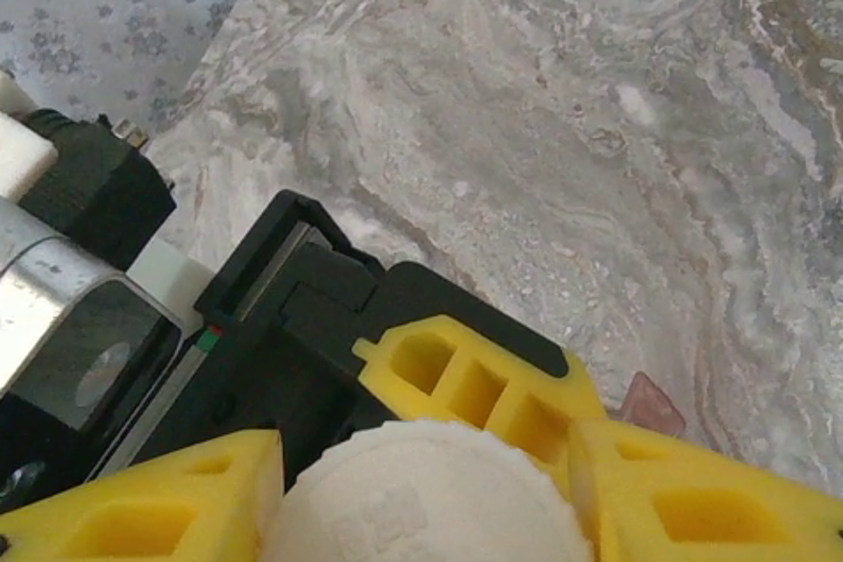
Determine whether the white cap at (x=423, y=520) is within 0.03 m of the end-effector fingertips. Yes
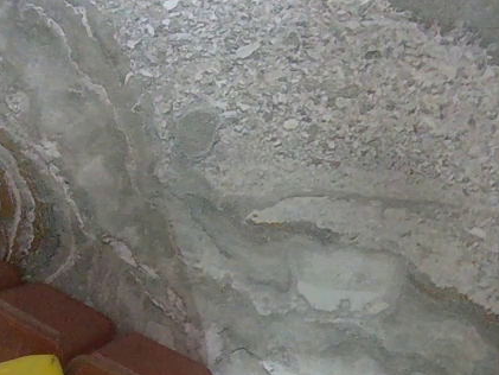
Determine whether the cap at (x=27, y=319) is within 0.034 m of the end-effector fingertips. No
